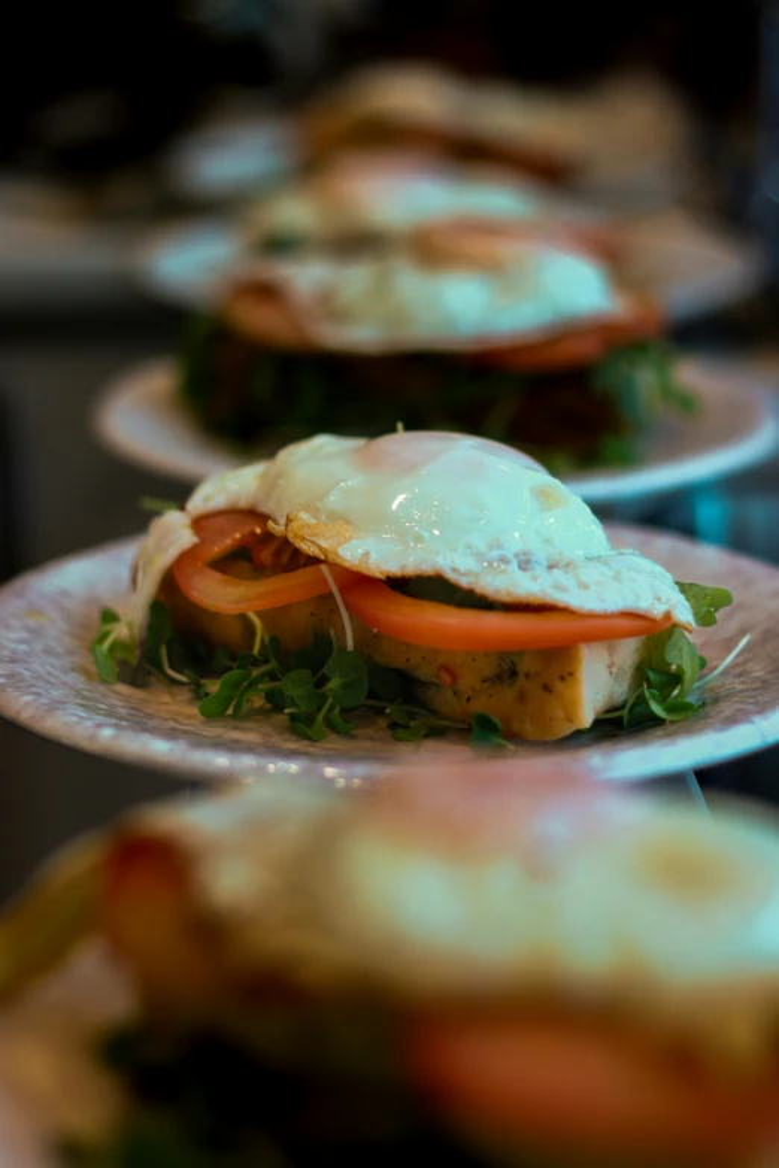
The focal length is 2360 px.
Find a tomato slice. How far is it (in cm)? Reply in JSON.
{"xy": [484, 624], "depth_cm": 52.9}
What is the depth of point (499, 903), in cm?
34.2
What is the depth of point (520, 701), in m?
0.54
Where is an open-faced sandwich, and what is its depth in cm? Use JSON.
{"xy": [408, 594], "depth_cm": 55.3}
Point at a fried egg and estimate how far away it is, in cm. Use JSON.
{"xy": [430, 522], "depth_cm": 54.1}
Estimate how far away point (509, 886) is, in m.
0.34
